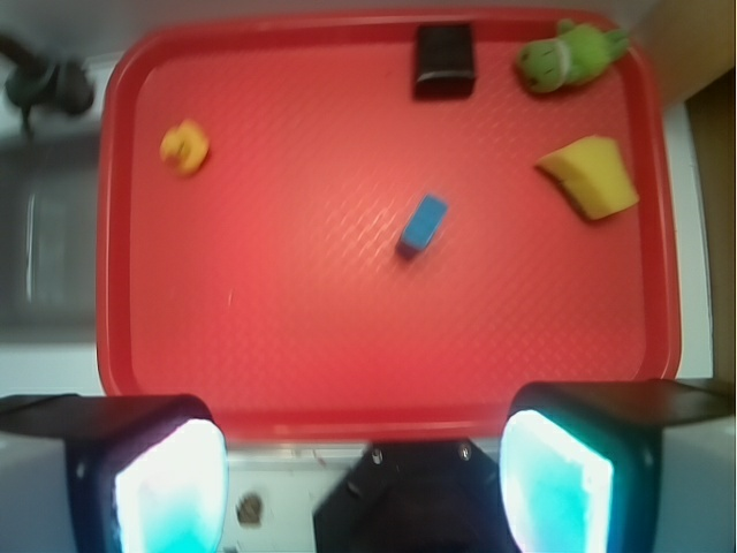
Tell me how far into the scene the tray at (127, 346) sits, measured from the camera. 28.0 centimetres.
Distance of the spot at (245, 341) from the lens? 27.4 centimetres.
What distance is the spot at (359, 442) from the camera at? 26.1 centimetres.
Please determine how far apart the spot at (359, 442) and the tray at (127, 346) are. 18.7 centimetres.
The spot at (199, 182) from the spot at (245, 341), distance? 12.3 centimetres.
how far the spot at (129, 107) from the spot at (177, 316) 16.9 centimetres.
What distance separates the spot at (177, 316) from the camera? 27.7 centimetres.
